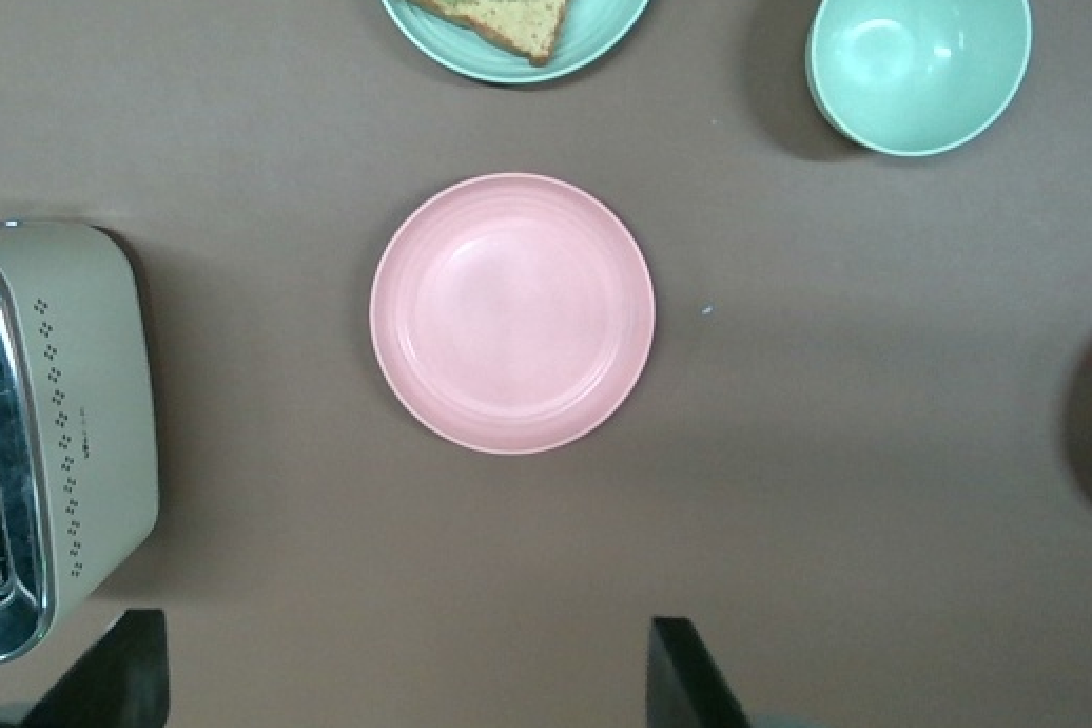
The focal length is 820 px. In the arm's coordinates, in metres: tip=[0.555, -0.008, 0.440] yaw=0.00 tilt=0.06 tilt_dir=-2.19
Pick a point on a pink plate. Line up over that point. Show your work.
Pink plate: pixel (511, 315)
Spot straight below the gripper: (467, 356)
Error right in the picture ≈ 0.032 m
Error up in the picture ≈ 0.029 m
Picture right, in the arm's axes = (cos(yaw), sin(yaw)) = (cos(0.00), sin(0.00)) = (1.000, 0.000)
Picture up, in the arm's axes = (-sin(yaw), cos(yaw)) = (0.000, 1.000)
Move = error right · picture right + error up · picture up = 0.032 · (1.000, 0.000) + 0.029 · (0.000, 1.000) = (0.032, 0.029) m
Goal = tip + move = (0.555, -0.008) + (0.032, 0.029) = (0.587, 0.021) m
Distance to move = √(0.032² + 0.029²) = 0.043 m
Already lined up (within 0.02 m)? 0.043 ≥ 0.02, so no
